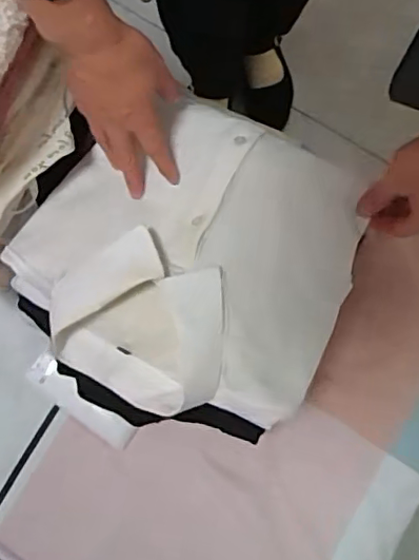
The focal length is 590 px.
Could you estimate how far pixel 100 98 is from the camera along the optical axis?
448mm

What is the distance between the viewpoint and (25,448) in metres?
0.661

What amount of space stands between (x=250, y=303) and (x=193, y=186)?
0.123 metres

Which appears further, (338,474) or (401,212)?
(338,474)

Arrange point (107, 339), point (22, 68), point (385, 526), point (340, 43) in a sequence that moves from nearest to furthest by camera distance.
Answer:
point (22, 68) → point (107, 339) → point (385, 526) → point (340, 43)

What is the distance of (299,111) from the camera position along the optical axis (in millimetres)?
1051

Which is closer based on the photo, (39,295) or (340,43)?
(39,295)

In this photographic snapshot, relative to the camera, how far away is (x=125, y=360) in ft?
1.752

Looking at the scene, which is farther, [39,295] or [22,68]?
[39,295]

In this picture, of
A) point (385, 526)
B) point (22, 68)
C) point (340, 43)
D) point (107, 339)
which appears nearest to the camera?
point (22, 68)

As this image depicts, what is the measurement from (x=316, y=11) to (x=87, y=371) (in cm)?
82.3

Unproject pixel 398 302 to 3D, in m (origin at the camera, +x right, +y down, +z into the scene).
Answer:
(0.205, 0.023, 0.642)

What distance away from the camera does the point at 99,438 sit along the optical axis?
65.5 centimetres

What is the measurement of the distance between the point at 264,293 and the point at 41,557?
1.222 feet

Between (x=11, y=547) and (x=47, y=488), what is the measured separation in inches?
2.63

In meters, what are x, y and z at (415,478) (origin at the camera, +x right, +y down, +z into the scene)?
(0.213, 0.202, 0.627)

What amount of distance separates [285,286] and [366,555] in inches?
12.17

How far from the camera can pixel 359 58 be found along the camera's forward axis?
1016 millimetres

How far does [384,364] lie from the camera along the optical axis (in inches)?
25.37

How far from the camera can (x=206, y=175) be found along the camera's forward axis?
53.8 centimetres

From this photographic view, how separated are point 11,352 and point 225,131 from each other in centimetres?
35.1

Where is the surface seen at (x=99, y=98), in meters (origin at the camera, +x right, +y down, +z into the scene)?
(-0.086, -0.142, 0.449)

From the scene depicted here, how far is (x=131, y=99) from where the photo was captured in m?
0.449
